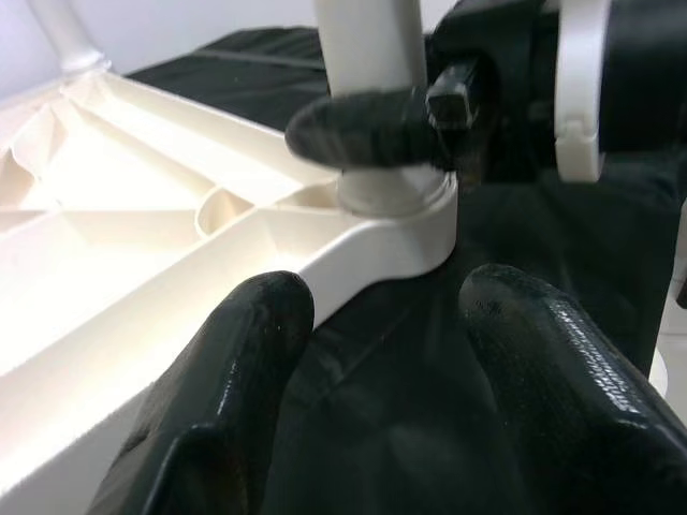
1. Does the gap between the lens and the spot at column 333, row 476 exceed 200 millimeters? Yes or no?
no
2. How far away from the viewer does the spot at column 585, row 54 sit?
110 millimeters
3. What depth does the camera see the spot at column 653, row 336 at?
177 millimeters
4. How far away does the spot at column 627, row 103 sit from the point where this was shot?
115 millimeters
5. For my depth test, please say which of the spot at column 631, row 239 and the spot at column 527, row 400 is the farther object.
the spot at column 631, row 239
